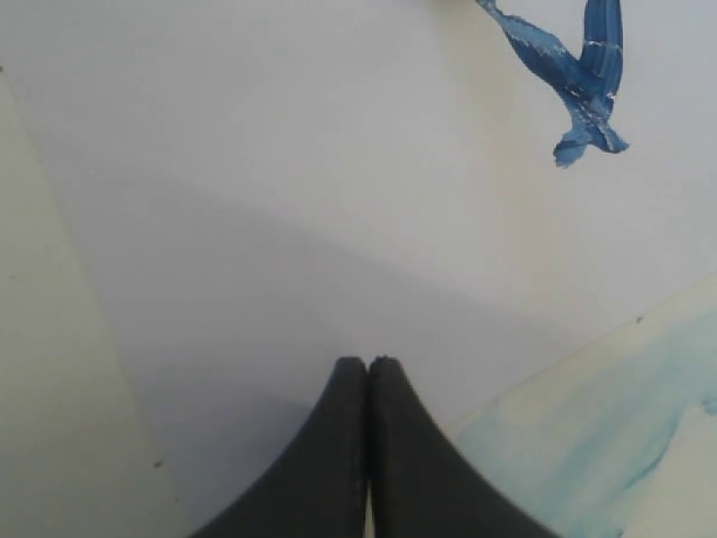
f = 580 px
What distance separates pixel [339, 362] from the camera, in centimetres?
11.4 cm.
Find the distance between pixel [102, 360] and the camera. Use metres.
0.124 m.
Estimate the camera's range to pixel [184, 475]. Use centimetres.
12.3 cm.
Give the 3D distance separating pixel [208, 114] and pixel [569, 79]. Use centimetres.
11.1 cm.
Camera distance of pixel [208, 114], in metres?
0.144 m.
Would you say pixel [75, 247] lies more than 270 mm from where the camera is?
No.
